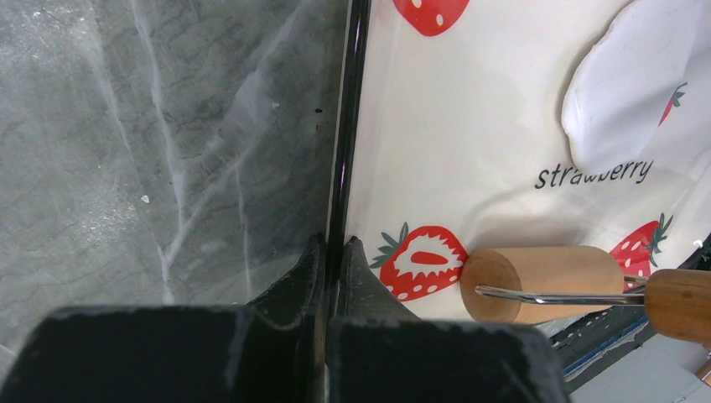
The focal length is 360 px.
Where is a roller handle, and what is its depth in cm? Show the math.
Pixel: (677, 293)
Opposite edges: (677, 269), (677, 338)
Apparent size = 338 - 269 = 69 px
Actual size ≈ 2.9 cm
Depth = focal length * actual size / apparent size = 360 * 2.9 / 69 = 15.1 cm
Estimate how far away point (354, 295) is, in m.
0.09
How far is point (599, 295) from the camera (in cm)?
17.5
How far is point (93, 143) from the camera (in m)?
0.10
